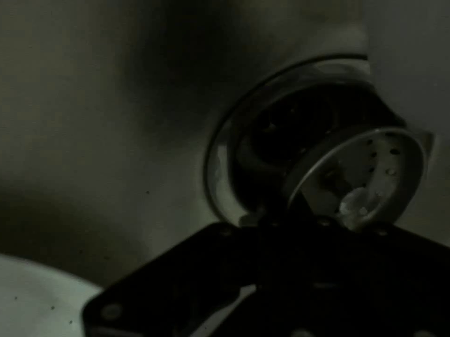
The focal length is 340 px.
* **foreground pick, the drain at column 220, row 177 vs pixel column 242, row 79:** pixel column 242, row 79
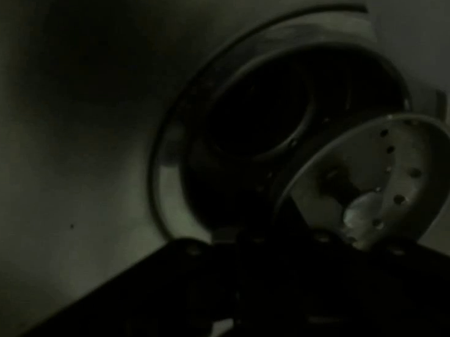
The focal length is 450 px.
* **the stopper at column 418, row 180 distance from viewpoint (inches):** 7
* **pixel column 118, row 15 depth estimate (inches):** 4
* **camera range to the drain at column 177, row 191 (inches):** 6
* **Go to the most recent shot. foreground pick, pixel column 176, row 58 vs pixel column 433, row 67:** pixel column 433, row 67
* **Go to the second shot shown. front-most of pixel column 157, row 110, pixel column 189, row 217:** pixel column 157, row 110
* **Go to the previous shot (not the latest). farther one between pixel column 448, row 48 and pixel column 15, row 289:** pixel column 15, row 289
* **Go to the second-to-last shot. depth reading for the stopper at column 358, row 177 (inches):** 6
